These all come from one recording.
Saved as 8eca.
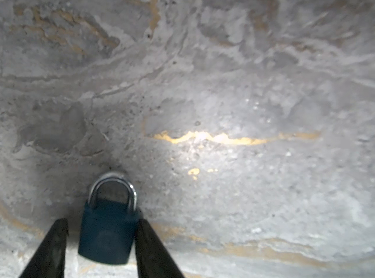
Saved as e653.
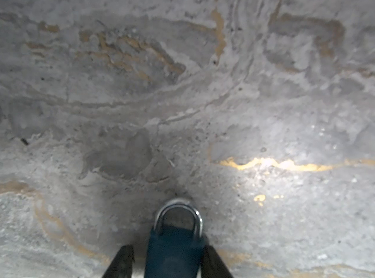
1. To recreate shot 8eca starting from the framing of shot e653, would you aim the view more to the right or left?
Right
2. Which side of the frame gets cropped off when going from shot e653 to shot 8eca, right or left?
Left
